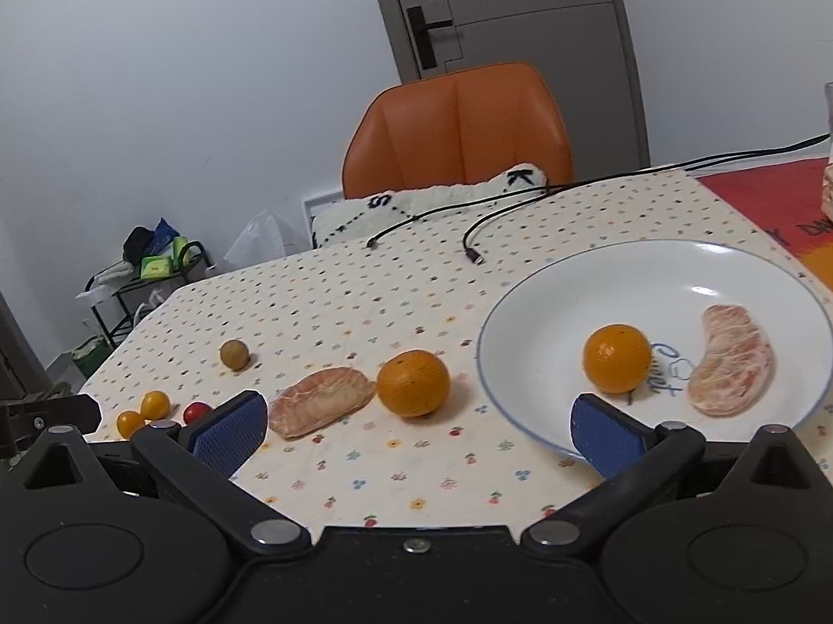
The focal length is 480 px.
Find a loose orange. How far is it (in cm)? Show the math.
Pixel: (412, 383)
Opposite edges: (376, 392), (450, 377)
Span in pixels = √((450 - 376)² + (392 - 377)²) = 76 px
Real span ≈ 4.5 cm
Distance = focal length × real span / span in pixels = 480 × 4.5 / 76 = 28.4 cm
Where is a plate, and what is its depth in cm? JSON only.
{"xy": [537, 307], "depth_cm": 30.6}
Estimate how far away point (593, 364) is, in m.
0.238
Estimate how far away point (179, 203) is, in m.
1.851
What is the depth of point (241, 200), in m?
1.846
